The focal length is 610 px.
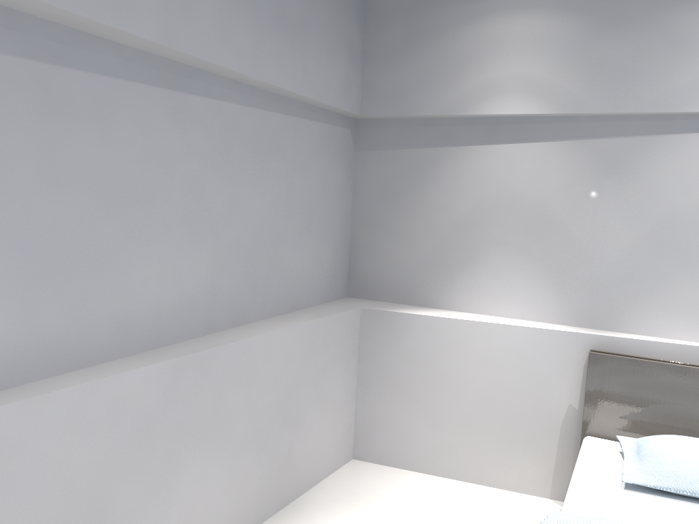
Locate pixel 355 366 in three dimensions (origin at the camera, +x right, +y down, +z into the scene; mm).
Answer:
(37, 601, 3471)

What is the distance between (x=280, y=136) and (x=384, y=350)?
1.32 metres

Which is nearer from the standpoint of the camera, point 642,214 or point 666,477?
point 666,477

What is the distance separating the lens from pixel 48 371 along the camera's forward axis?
75.6 inches

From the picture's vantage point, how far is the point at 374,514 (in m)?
2.93

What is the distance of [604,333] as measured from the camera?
307 centimetres

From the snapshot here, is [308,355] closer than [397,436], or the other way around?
[308,355]

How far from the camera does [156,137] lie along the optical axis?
7.36ft

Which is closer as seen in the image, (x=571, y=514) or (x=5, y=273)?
(x=5, y=273)

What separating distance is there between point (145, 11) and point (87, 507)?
161cm

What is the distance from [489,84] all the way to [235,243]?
1.61 meters

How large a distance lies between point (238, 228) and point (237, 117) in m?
0.49

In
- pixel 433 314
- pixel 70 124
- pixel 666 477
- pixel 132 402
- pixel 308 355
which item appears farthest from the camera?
pixel 433 314

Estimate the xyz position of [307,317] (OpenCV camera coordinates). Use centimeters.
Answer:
(-21, 28, 309)

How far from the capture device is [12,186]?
5.77 ft

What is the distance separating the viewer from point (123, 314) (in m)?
2.17

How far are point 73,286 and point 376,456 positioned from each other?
2121 millimetres

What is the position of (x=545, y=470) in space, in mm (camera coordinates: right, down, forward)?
(1028, 1092, 3171)

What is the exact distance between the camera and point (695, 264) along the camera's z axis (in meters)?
2.93

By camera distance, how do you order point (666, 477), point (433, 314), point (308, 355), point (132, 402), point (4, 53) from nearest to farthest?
point (4, 53), point (132, 402), point (666, 477), point (308, 355), point (433, 314)

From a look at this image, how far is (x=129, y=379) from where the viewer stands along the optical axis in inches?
80.5

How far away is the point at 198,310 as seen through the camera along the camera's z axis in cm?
254

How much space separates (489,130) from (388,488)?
6.59ft
